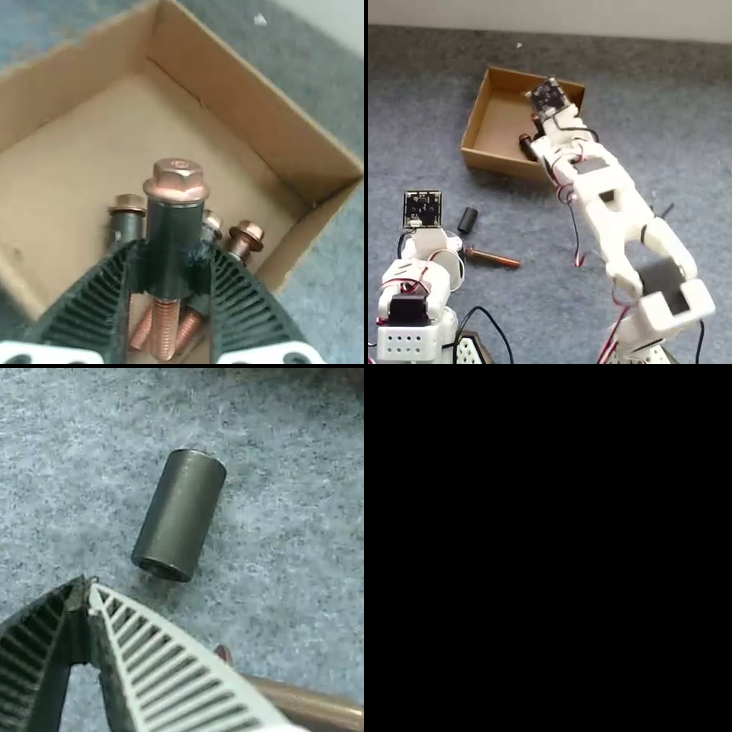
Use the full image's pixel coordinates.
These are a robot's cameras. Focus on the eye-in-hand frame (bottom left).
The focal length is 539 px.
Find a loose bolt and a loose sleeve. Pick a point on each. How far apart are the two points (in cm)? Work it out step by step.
Loose bolt: pixel (349, 718), depth ≈ 13.7 cm
Loose sleeve: pixel (180, 515), depth ≈ 14.6 cm
Offset in the image plane ≈ 6.6 cm
Depth offset = 14.6 − 13.7 = 0.9 cm
Straight-line distance = √(offset in the image plane² + depth offset²) = √(6.6² + 0.9²) = 6.7 cm
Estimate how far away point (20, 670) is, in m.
0.098
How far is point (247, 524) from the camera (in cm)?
16.1
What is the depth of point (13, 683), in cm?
9.4
